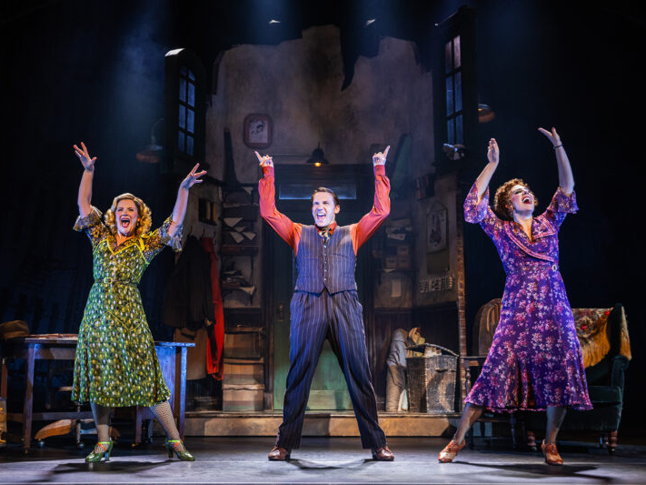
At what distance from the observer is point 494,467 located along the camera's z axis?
3709 mm

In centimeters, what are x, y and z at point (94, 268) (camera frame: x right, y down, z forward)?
(-136, 16, 404)

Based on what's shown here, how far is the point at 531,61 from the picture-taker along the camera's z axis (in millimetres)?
7745

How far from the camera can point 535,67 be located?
7.72 metres

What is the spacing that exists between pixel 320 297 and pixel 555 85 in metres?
4.95

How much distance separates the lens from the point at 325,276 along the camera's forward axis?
13.0 feet

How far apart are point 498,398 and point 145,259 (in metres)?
2.24

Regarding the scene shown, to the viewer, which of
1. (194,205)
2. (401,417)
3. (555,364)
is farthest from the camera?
(194,205)

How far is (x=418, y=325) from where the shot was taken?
7.67 meters

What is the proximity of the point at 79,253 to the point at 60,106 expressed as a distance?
1.60m

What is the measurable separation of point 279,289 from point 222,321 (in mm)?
844

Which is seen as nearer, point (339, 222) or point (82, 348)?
point (82, 348)

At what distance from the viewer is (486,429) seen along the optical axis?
5966 millimetres

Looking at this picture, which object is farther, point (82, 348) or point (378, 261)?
point (378, 261)

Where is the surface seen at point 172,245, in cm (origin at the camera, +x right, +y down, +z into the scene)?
(-94, 2, 422)

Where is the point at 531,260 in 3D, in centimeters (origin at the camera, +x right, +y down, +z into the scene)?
(123, 11, 401)

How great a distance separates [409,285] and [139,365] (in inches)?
173

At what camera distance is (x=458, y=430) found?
398 centimetres

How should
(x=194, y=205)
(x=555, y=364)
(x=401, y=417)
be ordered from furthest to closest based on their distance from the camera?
(x=194, y=205)
(x=401, y=417)
(x=555, y=364)

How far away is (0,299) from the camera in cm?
681

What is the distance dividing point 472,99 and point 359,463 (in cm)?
439

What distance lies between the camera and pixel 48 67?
7268mm
